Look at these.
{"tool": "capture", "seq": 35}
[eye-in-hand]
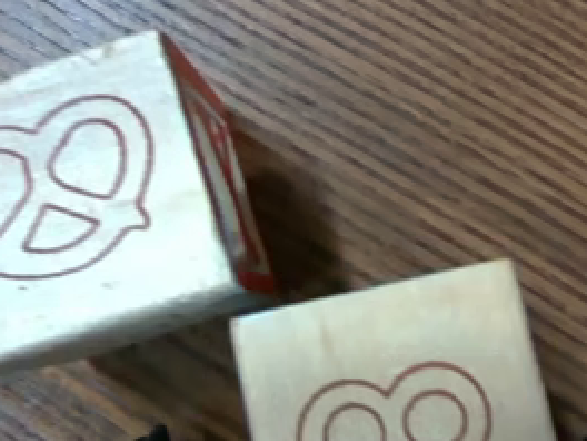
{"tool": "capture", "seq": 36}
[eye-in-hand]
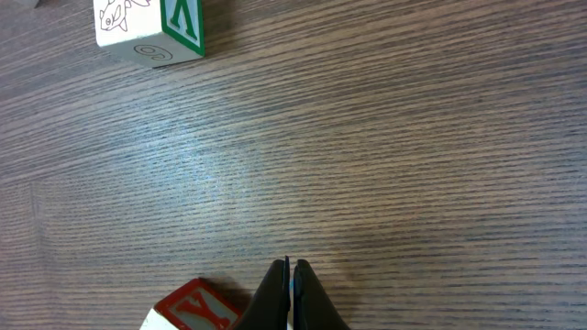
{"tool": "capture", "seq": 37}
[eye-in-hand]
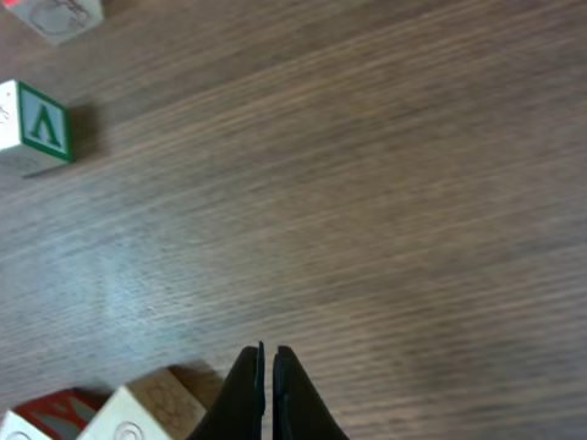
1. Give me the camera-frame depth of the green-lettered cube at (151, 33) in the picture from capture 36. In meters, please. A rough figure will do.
0.11 metres.
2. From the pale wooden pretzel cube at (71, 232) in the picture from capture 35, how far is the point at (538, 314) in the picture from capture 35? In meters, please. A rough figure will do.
0.06 metres.
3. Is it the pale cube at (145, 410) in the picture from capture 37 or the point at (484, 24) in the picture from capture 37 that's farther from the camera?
The point at (484, 24) in the picture from capture 37.
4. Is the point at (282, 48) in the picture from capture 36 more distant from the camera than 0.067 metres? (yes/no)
Yes.
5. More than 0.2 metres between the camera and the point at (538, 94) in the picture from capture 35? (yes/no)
No.
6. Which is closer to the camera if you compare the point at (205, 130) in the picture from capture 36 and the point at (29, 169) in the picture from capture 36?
The point at (205, 130) in the picture from capture 36.
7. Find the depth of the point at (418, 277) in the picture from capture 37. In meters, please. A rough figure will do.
0.15 metres.
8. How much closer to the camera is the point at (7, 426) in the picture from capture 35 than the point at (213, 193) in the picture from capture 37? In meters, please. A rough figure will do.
0.06 metres.
